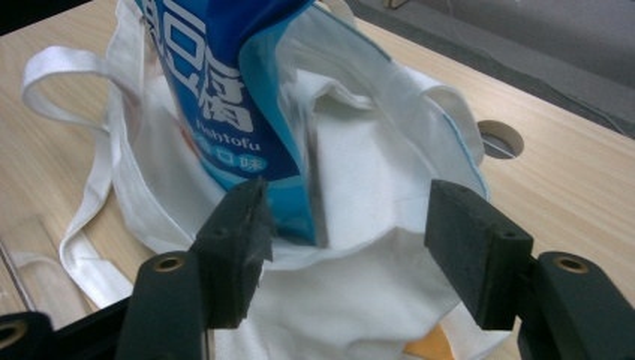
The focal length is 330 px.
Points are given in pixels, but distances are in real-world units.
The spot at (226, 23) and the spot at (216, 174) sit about 3.8 in from each other.
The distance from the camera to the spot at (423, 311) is 6.3 in.
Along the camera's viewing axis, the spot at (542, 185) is 10.9 in out.
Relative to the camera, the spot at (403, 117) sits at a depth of 7.8 in.
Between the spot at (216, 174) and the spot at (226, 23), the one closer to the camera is the spot at (226, 23).
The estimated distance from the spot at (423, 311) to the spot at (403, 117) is 4.3 in.
